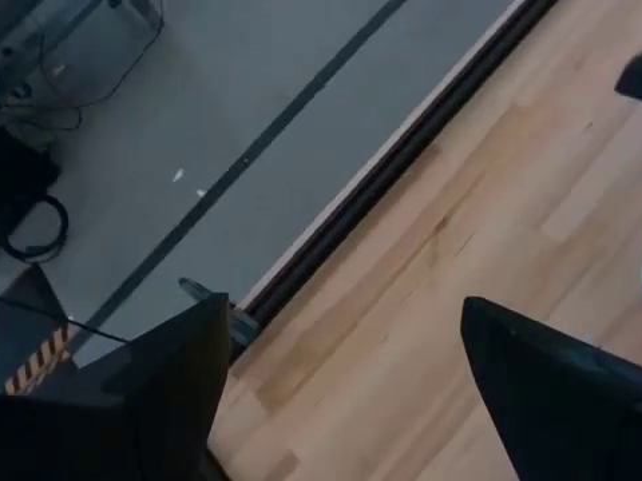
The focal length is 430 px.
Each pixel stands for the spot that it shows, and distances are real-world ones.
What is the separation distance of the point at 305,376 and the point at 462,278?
0.16 meters

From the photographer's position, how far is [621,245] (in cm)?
33.6

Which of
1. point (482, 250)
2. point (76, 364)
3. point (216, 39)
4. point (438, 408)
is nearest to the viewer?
point (438, 408)

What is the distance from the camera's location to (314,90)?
5.734ft

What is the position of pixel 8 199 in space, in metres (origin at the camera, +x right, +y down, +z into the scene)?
(-1.458, -0.190, 1.991)

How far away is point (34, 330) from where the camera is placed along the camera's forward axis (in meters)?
1.74

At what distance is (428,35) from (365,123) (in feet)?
1.46

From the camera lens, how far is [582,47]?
42.2cm

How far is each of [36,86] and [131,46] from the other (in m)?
0.67

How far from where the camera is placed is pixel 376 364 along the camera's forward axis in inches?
14.30

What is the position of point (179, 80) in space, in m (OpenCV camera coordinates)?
(-0.686, -0.776, 2.095)

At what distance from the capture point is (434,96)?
44.2 centimetres

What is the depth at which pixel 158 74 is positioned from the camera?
218.5cm

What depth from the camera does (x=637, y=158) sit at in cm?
35.9

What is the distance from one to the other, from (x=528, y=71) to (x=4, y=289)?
2.21m

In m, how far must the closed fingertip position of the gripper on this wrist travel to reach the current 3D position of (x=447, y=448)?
0.26

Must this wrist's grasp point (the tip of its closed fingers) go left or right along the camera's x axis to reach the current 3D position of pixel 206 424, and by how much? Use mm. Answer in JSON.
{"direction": "left", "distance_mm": 33}

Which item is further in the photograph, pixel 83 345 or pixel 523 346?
pixel 83 345

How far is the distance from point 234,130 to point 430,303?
5.243ft

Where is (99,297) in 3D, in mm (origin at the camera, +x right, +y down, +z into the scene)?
(-862, 221, 1667)

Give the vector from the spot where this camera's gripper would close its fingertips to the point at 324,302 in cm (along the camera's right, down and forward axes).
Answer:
(-0.6, 3.8, 29.5)

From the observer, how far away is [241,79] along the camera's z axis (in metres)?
1.94

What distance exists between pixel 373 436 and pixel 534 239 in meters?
0.21

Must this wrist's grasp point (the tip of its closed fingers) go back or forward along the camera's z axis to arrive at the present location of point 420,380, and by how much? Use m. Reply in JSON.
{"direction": "forward", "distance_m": 0.237}

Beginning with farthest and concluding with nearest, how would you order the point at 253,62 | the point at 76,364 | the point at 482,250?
the point at 253,62 > the point at 76,364 > the point at 482,250

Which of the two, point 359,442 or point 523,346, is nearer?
point 523,346

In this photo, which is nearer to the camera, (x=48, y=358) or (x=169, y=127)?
(x=48, y=358)
